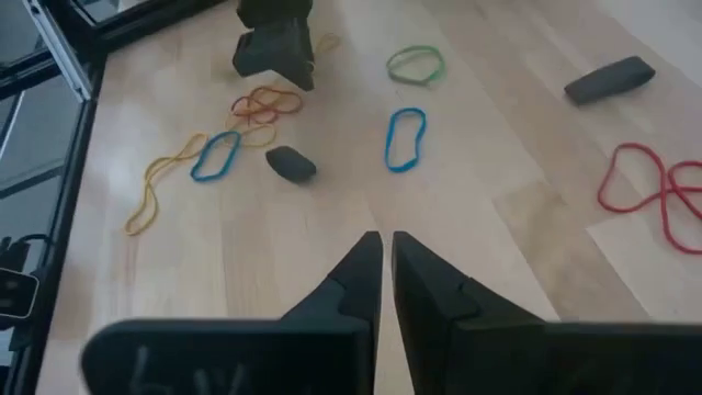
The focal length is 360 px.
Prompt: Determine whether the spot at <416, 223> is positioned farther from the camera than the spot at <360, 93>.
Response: no

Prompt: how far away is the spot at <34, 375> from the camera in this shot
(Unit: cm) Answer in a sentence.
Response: The depth is 31.5cm.

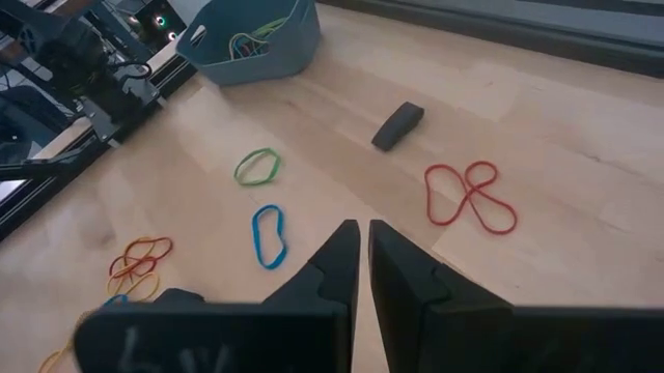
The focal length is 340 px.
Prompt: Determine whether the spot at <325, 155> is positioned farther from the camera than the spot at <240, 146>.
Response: no

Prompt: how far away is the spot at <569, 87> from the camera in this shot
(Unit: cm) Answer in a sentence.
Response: The depth is 31.6cm.

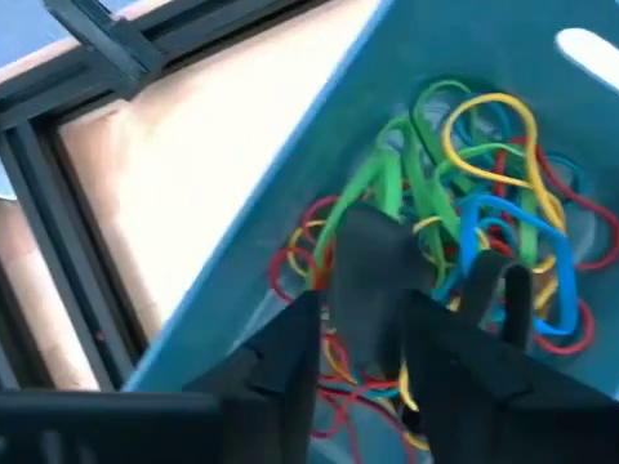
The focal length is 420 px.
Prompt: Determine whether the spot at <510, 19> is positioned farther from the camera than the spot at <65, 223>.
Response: no

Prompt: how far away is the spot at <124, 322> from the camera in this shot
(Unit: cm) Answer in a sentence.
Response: The depth is 19.4cm.

